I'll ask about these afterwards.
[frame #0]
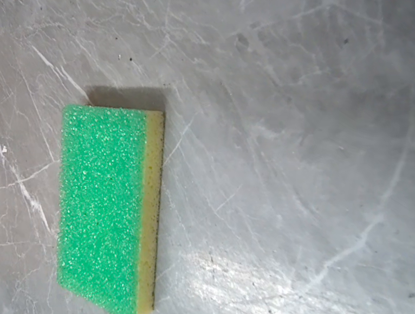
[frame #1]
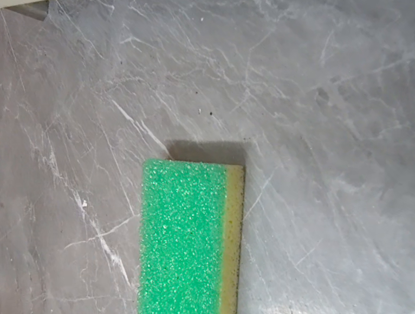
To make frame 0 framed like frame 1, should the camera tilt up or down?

up

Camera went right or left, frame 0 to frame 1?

left

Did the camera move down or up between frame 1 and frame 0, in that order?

down

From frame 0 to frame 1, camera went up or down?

up

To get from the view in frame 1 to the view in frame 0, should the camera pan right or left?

right

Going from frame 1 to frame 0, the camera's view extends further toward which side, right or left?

right

